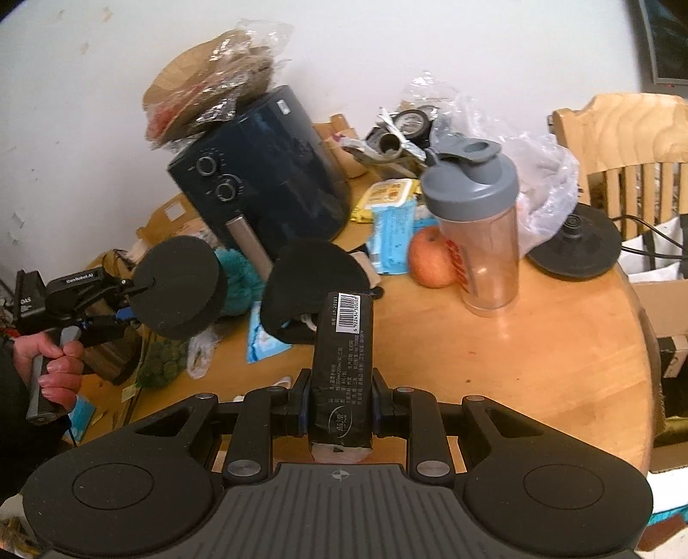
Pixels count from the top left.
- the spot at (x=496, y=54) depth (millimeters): 525
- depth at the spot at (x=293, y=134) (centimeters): 45.4
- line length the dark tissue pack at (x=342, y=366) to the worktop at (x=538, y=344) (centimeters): 26.0
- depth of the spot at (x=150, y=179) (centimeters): 83.7
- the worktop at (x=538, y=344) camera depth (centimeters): 28.6
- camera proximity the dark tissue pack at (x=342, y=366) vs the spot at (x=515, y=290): dark tissue pack at (x=342, y=366)
